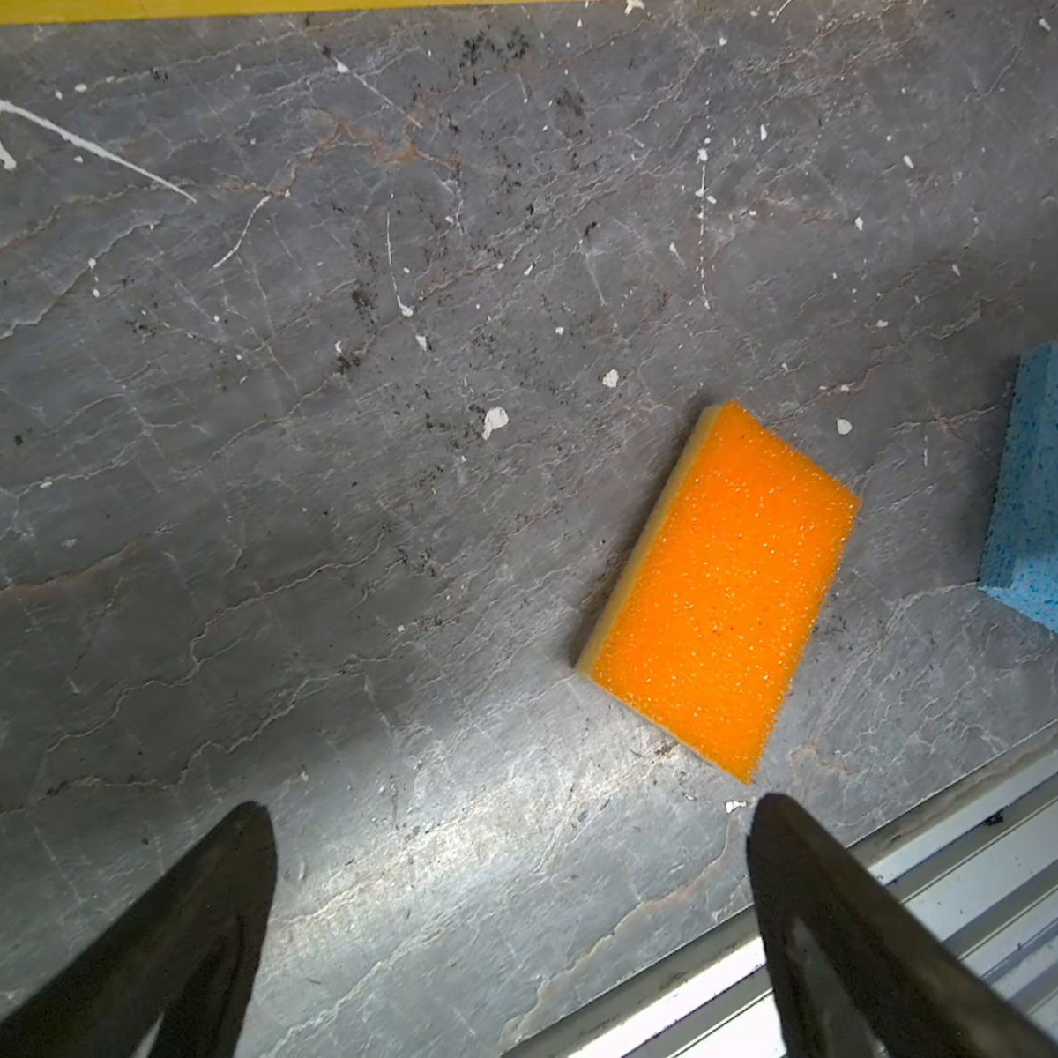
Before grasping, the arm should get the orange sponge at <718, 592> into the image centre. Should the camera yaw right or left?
right
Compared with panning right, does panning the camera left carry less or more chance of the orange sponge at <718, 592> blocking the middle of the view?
less
